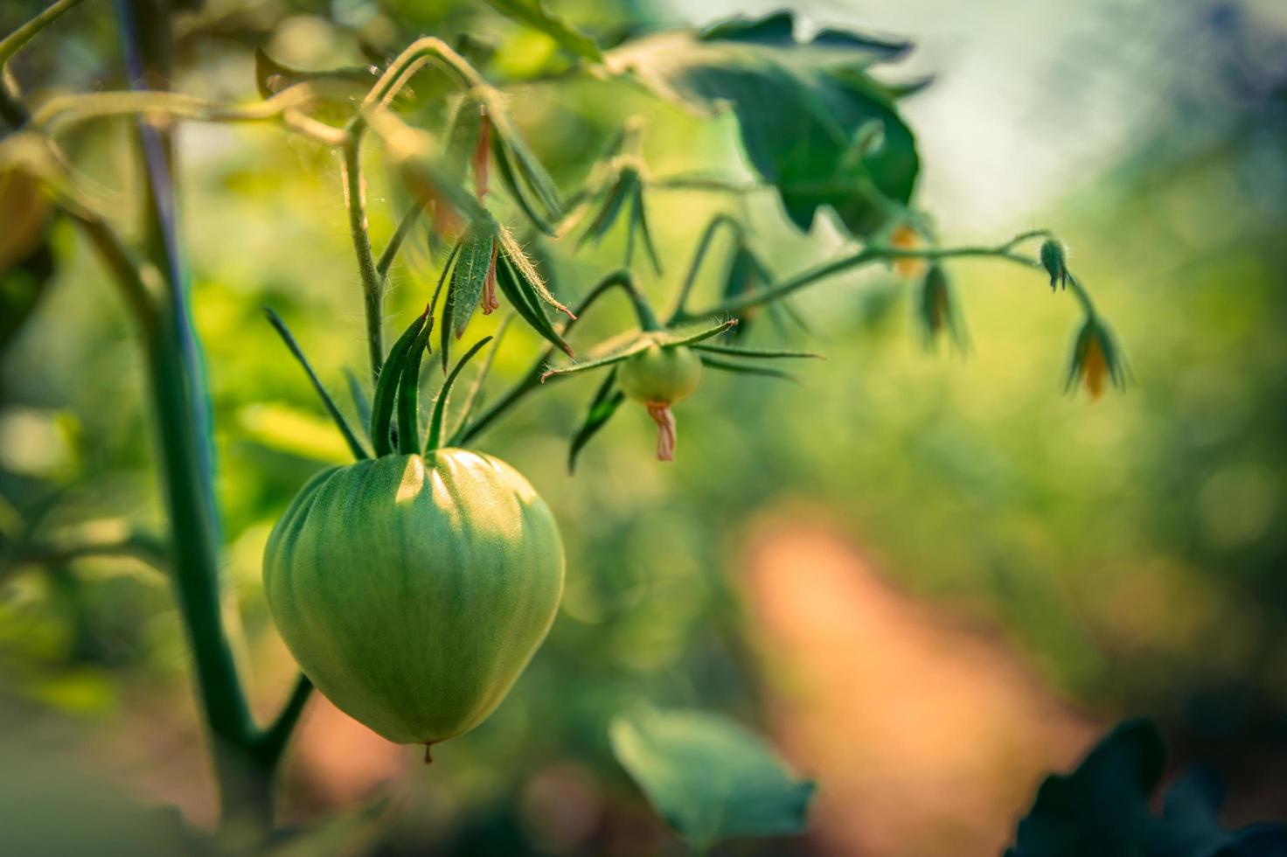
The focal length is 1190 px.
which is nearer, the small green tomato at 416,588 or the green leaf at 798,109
the small green tomato
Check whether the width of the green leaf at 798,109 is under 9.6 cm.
yes
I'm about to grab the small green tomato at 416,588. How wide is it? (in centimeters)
about 5.4 cm
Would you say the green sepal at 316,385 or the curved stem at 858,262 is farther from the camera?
the curved stem
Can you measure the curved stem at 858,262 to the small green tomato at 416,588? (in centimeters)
about 14.1 cm
